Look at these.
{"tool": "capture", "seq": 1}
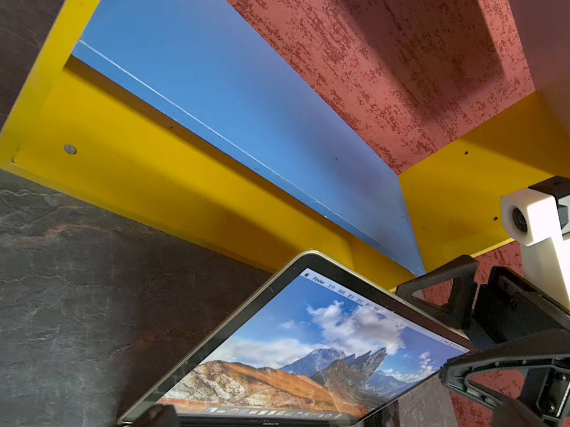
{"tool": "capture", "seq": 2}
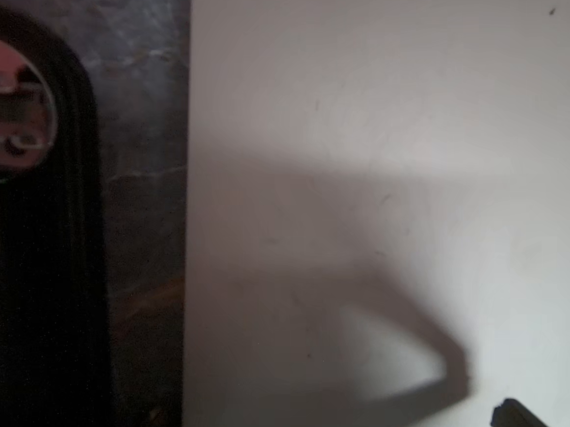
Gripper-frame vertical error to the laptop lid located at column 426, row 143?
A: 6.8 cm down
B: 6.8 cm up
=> B
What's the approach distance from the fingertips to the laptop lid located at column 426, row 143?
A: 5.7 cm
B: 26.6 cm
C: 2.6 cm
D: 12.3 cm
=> C
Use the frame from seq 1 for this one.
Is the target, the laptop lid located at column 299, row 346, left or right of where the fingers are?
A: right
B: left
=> B
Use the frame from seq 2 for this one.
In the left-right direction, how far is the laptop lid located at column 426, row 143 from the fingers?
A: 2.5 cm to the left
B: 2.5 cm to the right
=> B
